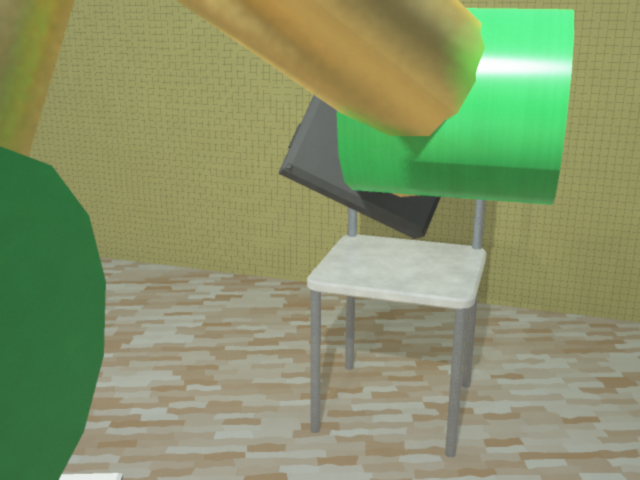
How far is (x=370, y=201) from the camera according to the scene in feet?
1.500

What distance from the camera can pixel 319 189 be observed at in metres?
0.462

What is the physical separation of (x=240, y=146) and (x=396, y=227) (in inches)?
102.44

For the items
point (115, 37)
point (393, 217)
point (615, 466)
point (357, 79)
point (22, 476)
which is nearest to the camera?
point (22, 476)

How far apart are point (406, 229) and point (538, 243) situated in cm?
244.4

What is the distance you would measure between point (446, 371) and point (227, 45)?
1.515m

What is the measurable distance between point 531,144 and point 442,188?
4.4 centimetres

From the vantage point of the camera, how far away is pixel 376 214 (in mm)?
462

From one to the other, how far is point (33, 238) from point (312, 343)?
6.059 feet

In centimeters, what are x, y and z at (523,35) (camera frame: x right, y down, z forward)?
(8.0, -8.0, 28.8)

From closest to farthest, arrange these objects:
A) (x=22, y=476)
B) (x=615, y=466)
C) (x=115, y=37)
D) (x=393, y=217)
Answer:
(x=22, y=476) → (x=393, y=217) → (x=615, y=466) → (x=115, y=37)

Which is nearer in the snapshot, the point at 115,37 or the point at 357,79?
the point at 357,79

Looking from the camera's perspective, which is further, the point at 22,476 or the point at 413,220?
the point at 413,220

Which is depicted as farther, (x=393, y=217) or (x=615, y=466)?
(x=615, y=466)

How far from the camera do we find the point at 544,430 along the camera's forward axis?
2.082 metres

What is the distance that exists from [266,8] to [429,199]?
249 mm

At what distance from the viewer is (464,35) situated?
11.04 inches

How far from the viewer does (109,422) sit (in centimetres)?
210.8

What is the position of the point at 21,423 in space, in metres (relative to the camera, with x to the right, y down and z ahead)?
(-0.062, 0.038, 0.153)

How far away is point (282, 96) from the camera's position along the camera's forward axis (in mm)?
2900

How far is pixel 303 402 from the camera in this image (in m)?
2.216

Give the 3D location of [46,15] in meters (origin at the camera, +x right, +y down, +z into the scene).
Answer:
(-0.063, -0.052, 0.170)

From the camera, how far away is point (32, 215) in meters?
0.150
